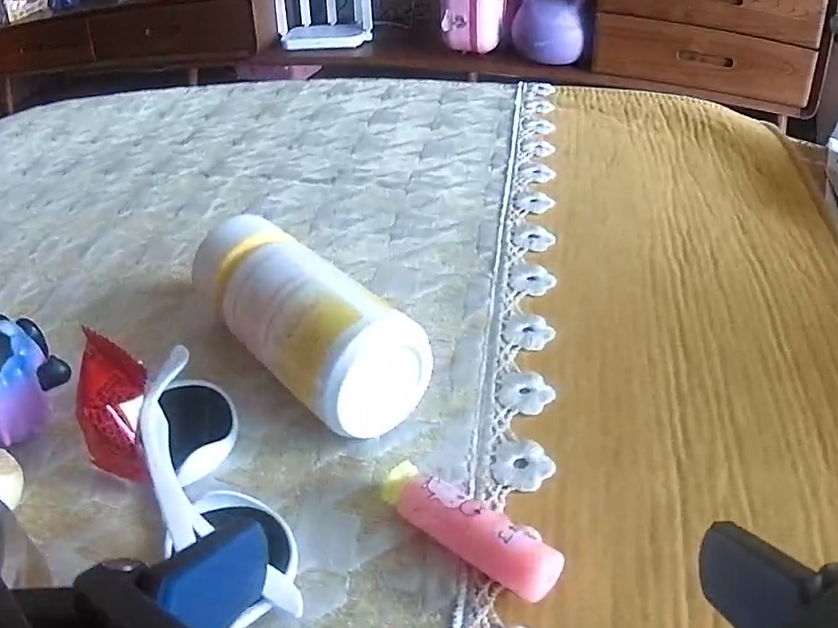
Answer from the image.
Question: To put the sunglasses on the opposite side of the pink tube in the camera's view, should it be moved left or right?
Answer: right

Question: If the arm on the image's right takes whichever of the two is further right, which does it take, the sunglasses or the pink tube?
Answer: the pink tube

